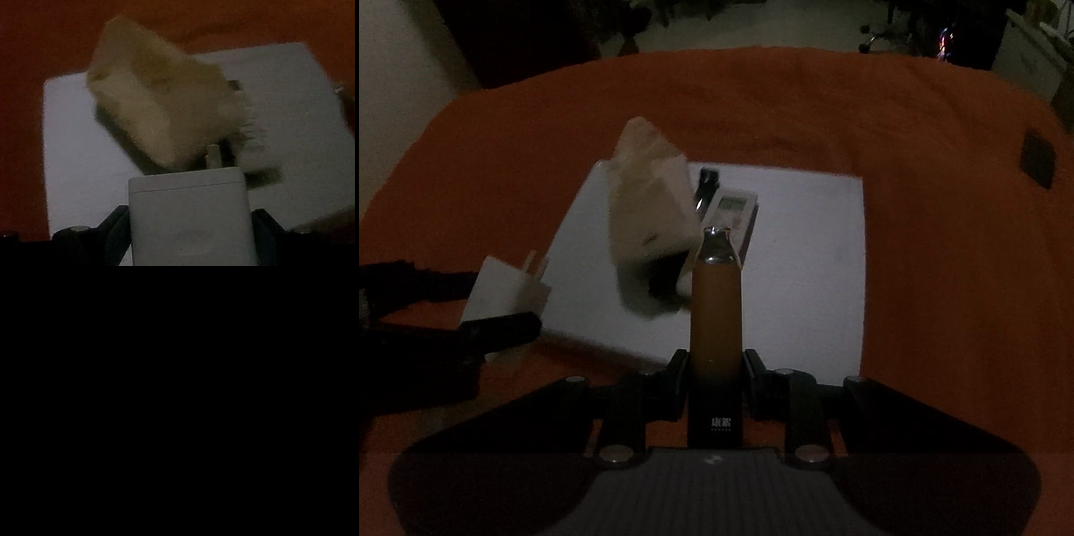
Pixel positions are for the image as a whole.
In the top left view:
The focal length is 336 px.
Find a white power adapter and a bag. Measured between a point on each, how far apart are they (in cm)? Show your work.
White power adapter: at (194, 237), depth ≈ 13.5 cm
Bag: at (161, 99), depth ≈ 29.5 cm
Gap in the image plane ≈ 8.1 cm
Depth gap = 29.5 − 13.5 = 16.0 cm
Total distance = √(gap in the image plane² + depth gap²) = √(8.1² + 16.0²) = 17.9 cm
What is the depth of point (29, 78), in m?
0.425
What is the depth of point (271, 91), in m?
0.382
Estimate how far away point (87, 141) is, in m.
0.333
